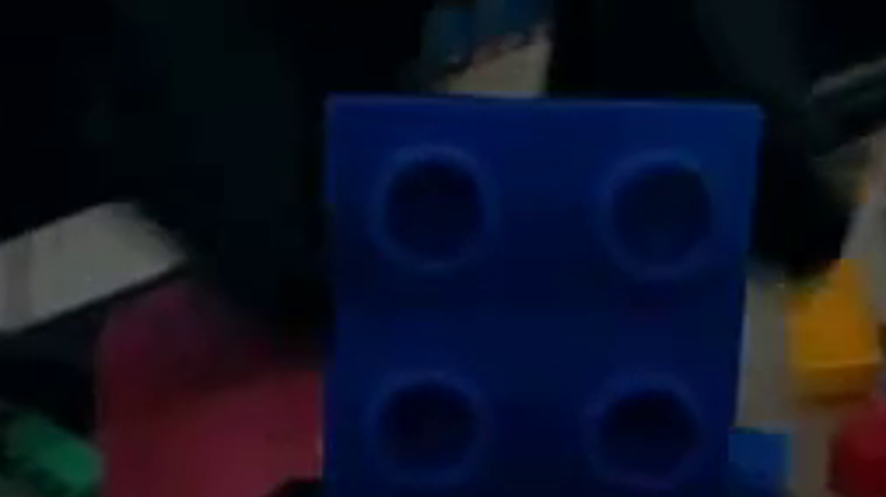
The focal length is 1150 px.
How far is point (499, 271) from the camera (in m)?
0.086
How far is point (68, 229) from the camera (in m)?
0.677
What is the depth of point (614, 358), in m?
0.088
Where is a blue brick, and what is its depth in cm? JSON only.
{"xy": [537, 218], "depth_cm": 8.5}
